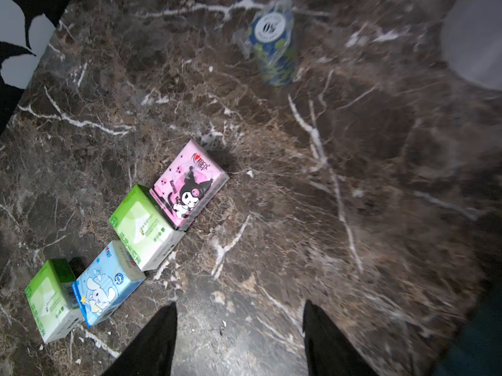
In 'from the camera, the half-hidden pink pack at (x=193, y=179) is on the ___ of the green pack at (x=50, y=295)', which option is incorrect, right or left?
Left
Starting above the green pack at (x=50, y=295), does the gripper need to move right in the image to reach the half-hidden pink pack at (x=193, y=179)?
Yes
